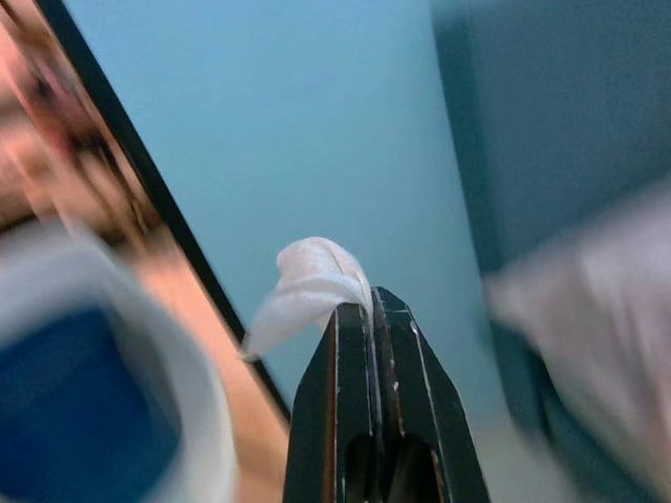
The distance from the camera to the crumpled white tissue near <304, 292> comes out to 105 mm.
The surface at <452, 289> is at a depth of 871 mm.
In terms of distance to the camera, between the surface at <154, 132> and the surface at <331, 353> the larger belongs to the surface at <154, 132>.
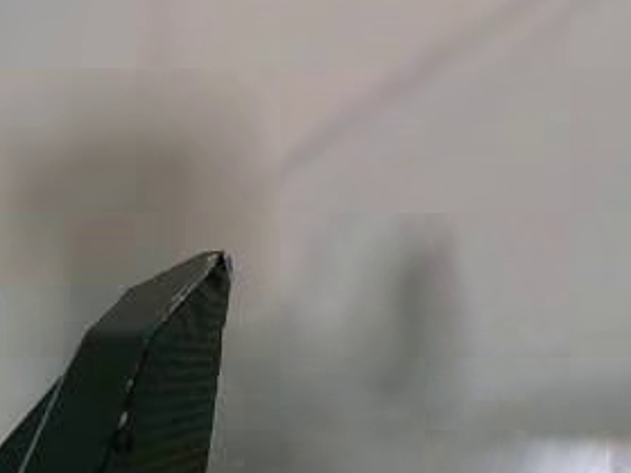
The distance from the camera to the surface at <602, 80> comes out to 258 mm.
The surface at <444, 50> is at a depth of 262 mm.
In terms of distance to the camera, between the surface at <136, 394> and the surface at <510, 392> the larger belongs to the surface at <510, 392>.
